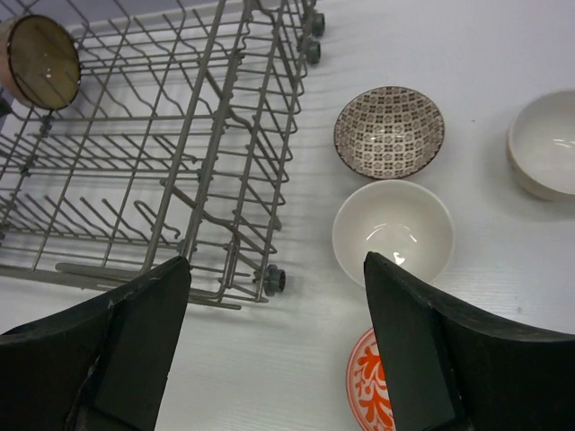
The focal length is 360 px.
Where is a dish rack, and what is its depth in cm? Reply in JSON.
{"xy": [160, 166], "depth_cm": 48.9}
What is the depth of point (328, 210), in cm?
43.3
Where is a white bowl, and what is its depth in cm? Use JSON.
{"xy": [393, 219], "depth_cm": 38.9}
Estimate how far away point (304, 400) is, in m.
0.369
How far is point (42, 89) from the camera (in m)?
0.524
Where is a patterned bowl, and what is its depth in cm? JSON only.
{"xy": [390, 129], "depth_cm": 43.5}
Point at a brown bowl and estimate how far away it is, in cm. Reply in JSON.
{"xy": [39, 54], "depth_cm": 52.4}
